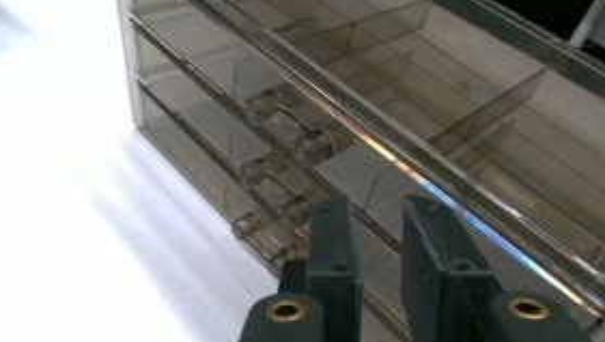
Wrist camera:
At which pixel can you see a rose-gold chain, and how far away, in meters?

No rose-gold chain in this image.

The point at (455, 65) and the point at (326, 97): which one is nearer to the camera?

point at (326, 97)

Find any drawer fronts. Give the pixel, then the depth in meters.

(291, 127), 0.161 m

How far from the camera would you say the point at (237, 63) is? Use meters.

0.177

